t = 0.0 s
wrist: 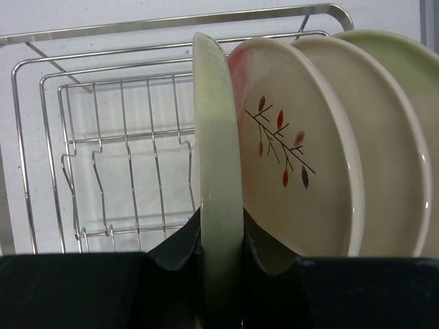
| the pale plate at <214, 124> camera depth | 10.5 centimetres |
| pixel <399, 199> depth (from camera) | 13.5 centimetres |
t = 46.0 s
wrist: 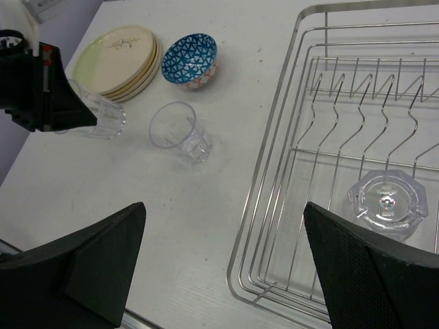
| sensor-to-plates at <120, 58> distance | 60.9 centimetres |
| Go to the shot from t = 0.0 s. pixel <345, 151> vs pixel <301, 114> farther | Pixel <301, 114> |
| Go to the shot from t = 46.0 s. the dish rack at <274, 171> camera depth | 42.6 centimetres |
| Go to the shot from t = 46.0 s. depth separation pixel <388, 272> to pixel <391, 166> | 29.8 centimetres |
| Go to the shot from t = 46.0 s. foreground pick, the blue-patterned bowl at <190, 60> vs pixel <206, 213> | Pixel <206, 213> |
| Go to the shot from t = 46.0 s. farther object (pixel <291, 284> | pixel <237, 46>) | Pixel <237, 46> |
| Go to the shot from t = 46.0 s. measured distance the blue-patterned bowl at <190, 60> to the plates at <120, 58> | 17.9 centimetres |
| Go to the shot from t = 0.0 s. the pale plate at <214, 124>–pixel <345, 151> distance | 6.3 centimetres |
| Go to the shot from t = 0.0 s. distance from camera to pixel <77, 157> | 32.5 centimetres |
